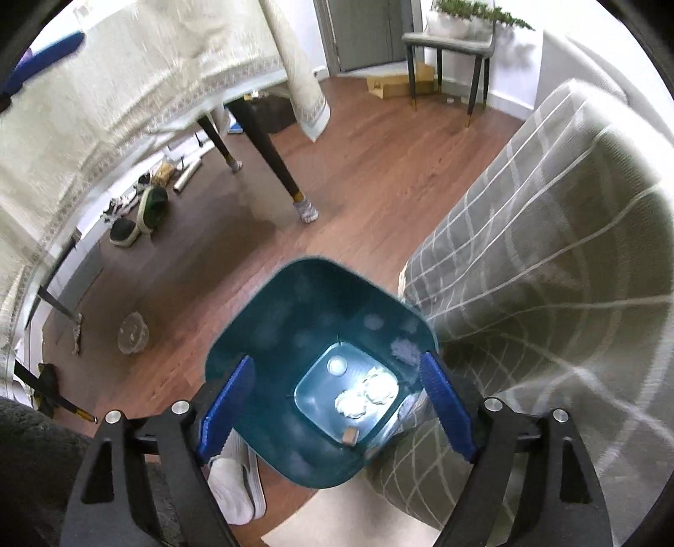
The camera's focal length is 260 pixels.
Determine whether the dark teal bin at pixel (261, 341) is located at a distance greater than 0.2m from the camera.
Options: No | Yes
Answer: Yes
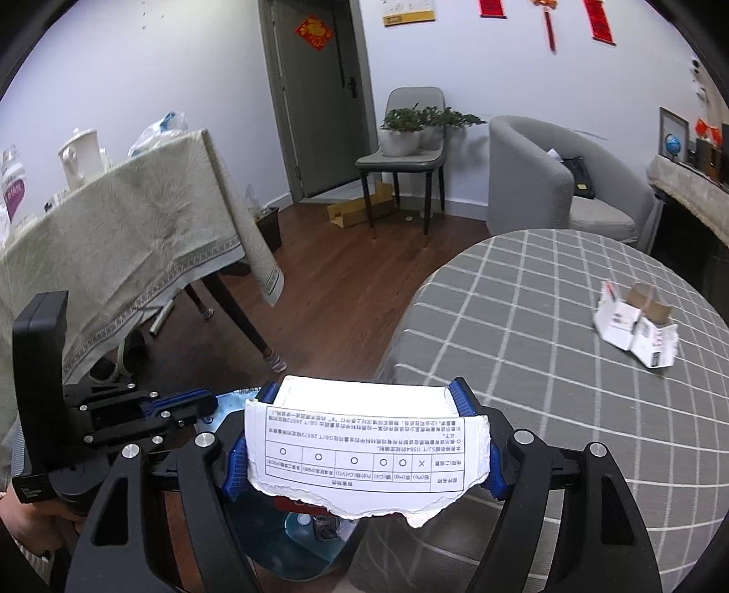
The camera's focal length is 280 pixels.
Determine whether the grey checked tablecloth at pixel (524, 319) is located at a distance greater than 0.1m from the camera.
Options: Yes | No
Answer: Yes
